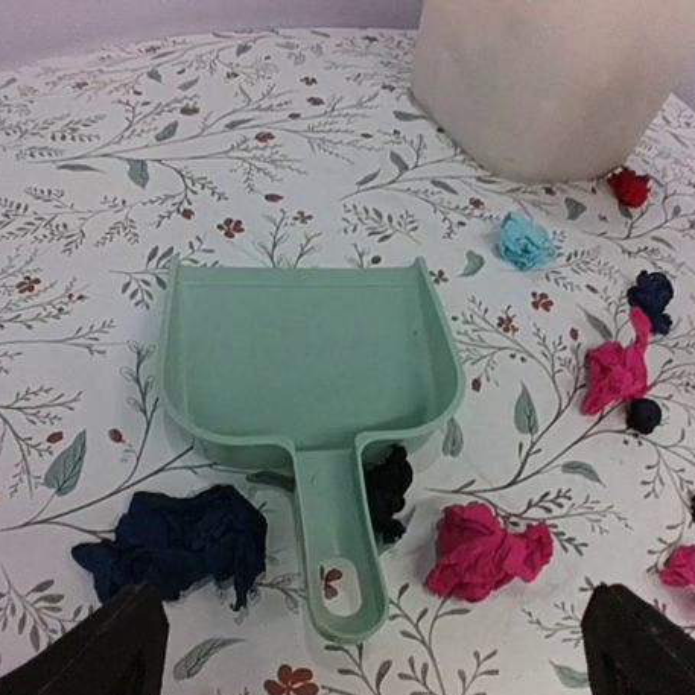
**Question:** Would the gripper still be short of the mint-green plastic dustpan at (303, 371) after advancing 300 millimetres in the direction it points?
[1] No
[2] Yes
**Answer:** 1

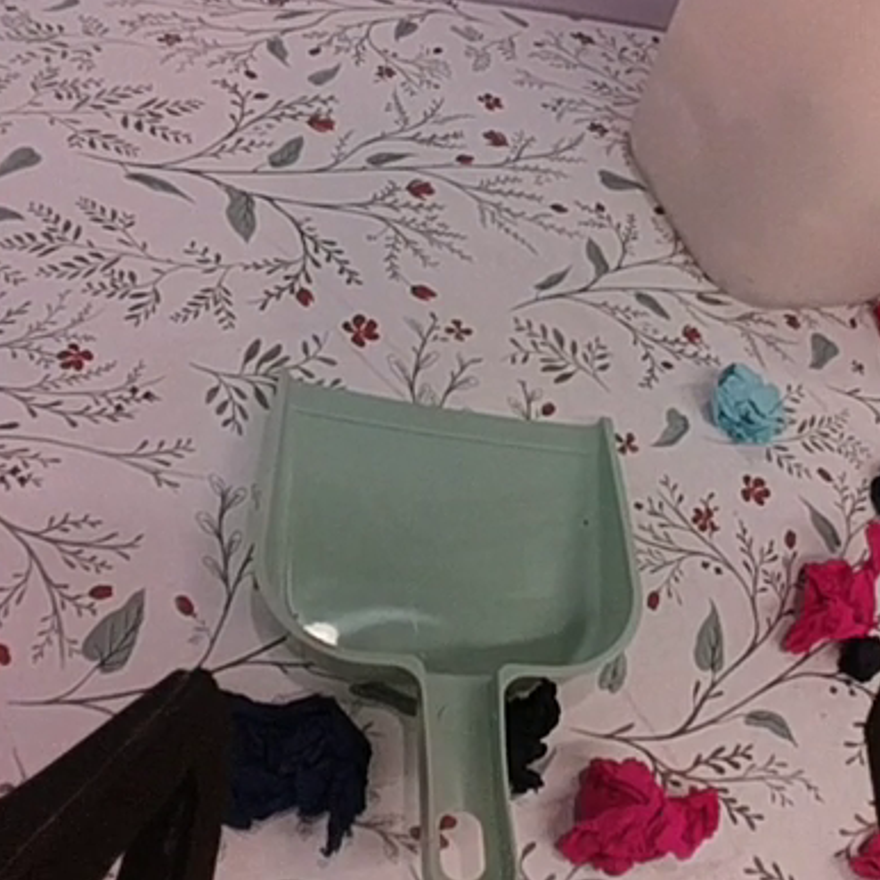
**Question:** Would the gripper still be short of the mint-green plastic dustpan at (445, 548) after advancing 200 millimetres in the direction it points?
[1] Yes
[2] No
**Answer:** 2

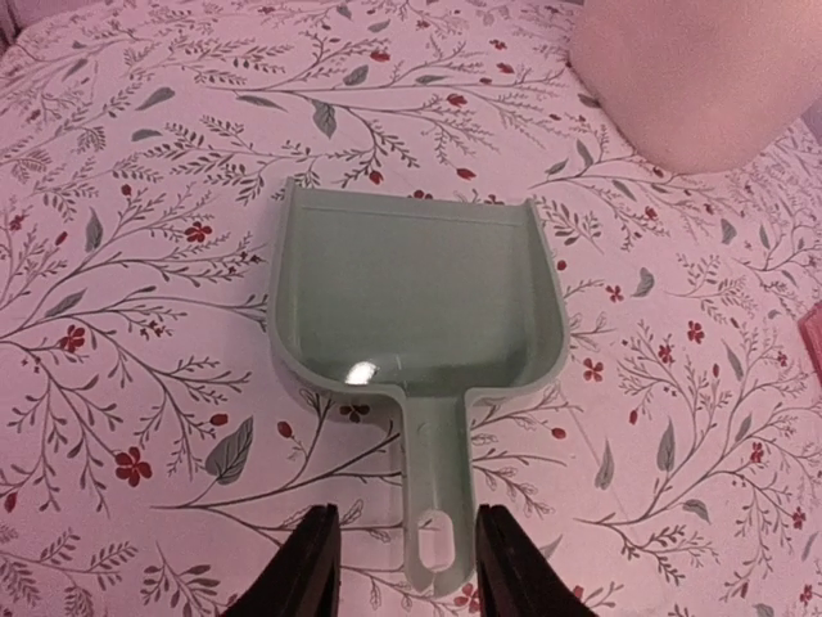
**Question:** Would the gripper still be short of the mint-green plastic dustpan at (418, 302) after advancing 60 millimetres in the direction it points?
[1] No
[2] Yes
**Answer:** 2

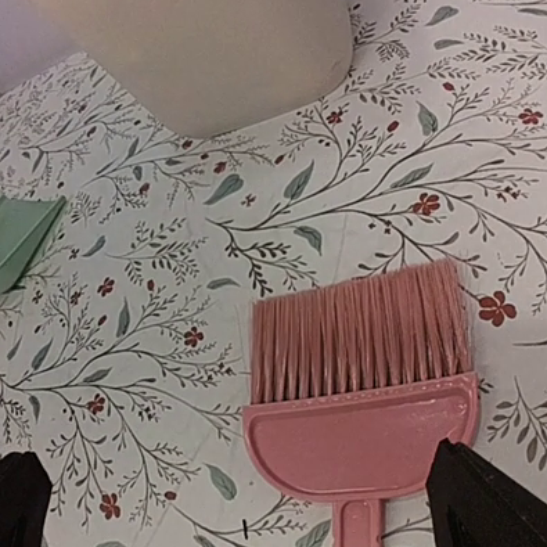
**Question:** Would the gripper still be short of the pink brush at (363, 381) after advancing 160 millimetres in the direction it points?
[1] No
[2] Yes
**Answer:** 1

